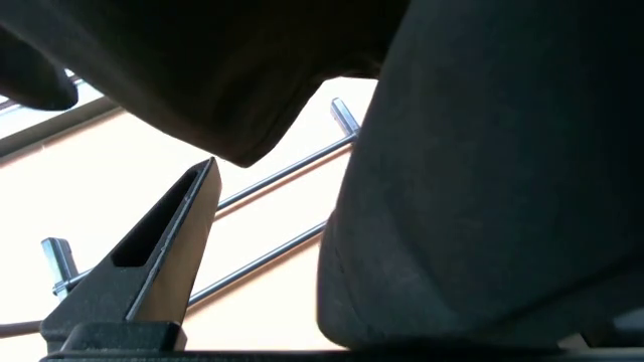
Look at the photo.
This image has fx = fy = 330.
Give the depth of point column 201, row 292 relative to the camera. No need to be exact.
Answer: 78 cm.
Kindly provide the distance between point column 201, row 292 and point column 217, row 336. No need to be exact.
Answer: 11 cm.
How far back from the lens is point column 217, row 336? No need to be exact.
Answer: 75 cm.
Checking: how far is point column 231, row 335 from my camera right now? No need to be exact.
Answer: 74 cm.
